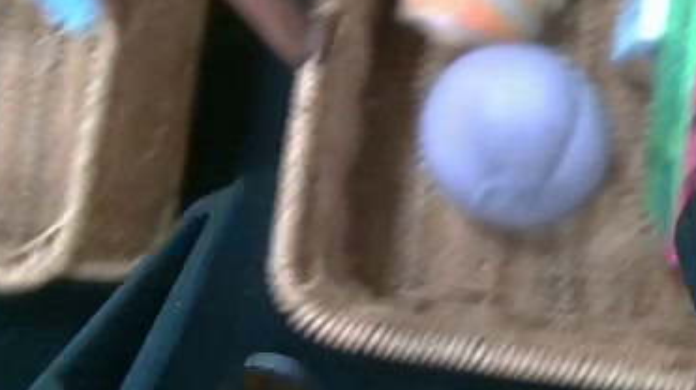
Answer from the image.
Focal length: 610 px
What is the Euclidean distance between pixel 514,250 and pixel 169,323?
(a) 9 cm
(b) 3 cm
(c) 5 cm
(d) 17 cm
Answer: d
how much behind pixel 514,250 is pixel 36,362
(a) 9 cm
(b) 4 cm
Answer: b
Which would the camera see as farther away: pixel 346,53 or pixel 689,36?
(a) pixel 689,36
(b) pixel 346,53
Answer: b
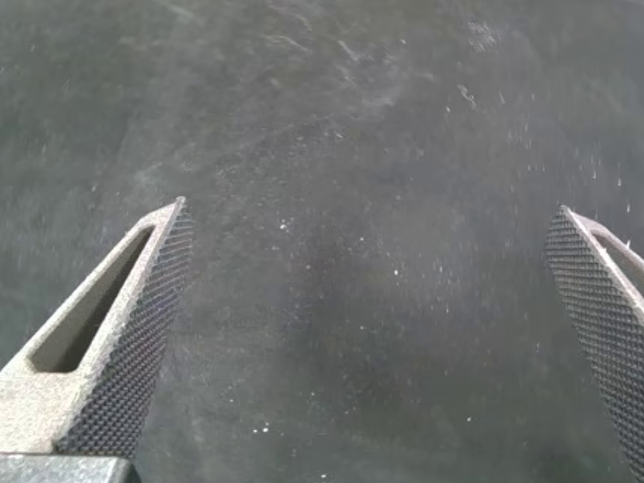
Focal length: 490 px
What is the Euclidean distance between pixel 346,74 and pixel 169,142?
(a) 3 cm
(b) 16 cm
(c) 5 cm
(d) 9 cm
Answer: d
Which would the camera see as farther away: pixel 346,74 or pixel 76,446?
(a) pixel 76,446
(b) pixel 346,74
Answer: b
